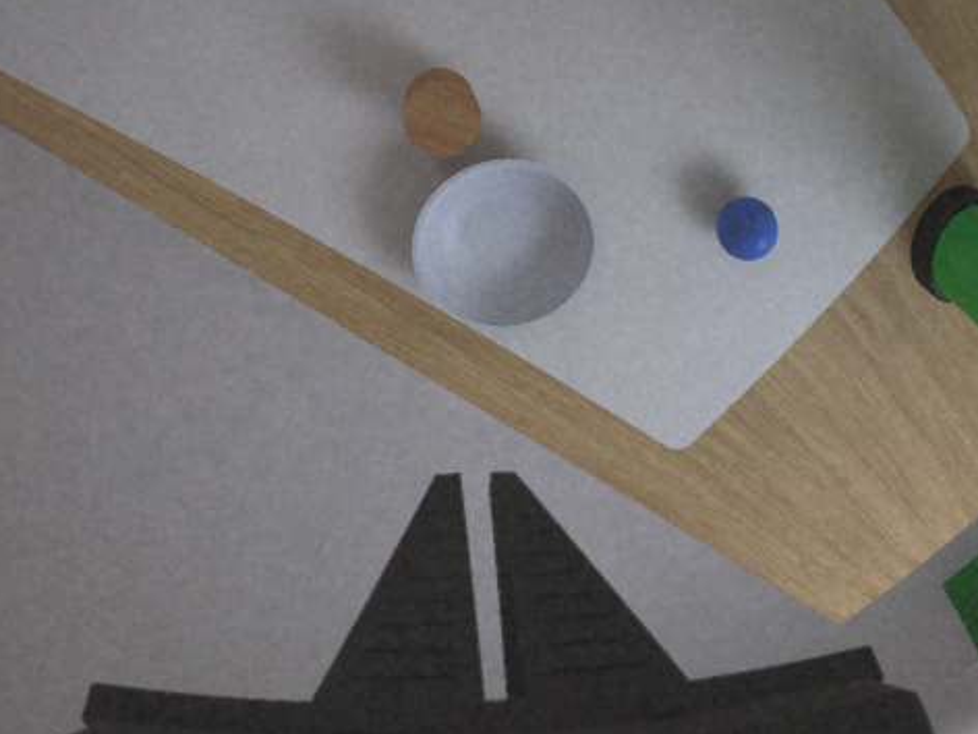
the cylinder z distance from camera: 301 mm.
forward distance from fingertips along the tool axis to the ball: 245 mm.
fingertip-to-bowl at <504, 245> distance: 297 mm.
fingertips to the point at <670, 63> along approach axis: 286 mm.
L/R of the ball w.r.t. gripper: Right.
end effector lateral offset to the point at <670, 63>: 137 mm right.
